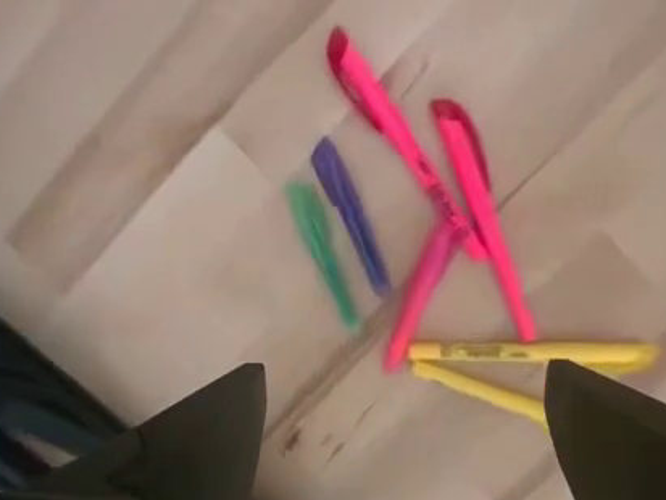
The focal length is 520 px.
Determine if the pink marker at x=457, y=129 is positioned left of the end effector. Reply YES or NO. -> NO.
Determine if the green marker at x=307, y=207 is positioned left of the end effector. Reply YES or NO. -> YES.
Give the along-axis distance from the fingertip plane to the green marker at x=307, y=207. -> Approx. 0.182m.
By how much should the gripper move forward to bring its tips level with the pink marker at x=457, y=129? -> Approx. 0.179m.
